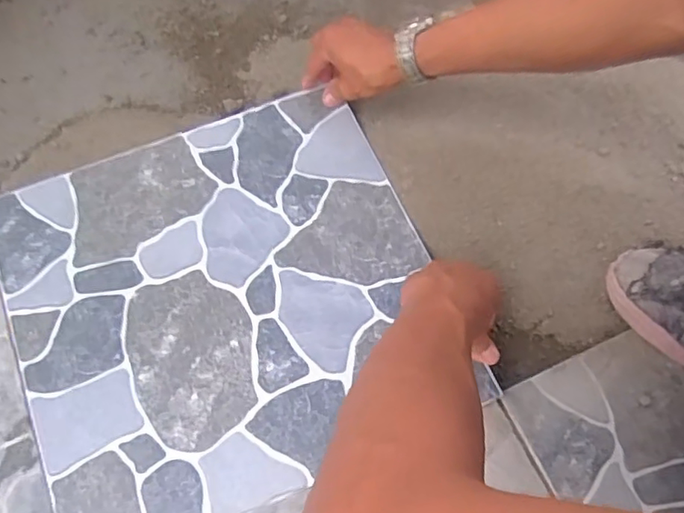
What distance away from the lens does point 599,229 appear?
582 millimetres

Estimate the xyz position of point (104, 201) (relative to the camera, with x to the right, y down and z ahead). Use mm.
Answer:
(-244, -55, 608)

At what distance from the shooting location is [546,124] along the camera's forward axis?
599 mm

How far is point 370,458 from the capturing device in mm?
212

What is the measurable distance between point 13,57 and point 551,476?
0.780 meters

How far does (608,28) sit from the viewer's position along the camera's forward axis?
0.419m

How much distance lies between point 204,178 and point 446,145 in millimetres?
257

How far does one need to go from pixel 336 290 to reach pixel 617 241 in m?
0.299

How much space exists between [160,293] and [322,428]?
0.207m

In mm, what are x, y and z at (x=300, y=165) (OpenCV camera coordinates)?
(-43, -95, 620)

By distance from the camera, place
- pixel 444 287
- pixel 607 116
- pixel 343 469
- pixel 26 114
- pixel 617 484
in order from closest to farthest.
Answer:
pixel 343 469 < pixel 444 287 < pixel 617 484 < pixel 607 116 < pixel 26 114

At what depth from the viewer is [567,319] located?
0.571 m

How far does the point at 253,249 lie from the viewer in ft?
1.908

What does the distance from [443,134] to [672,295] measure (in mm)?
278

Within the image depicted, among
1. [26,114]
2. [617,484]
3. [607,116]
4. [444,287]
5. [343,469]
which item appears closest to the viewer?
[343,469]

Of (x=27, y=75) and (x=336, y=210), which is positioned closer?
(x=336, y=210)

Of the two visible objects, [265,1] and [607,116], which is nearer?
[607,116]

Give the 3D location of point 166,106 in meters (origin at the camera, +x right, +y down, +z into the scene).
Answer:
(-0.209, -0.178, 0.710)

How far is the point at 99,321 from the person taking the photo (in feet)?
1.817

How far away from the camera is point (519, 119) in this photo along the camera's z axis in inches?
23.78

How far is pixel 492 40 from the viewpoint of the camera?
478mm

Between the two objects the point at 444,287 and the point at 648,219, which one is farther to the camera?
the point at 648,219

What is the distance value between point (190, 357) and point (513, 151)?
38.3 cm
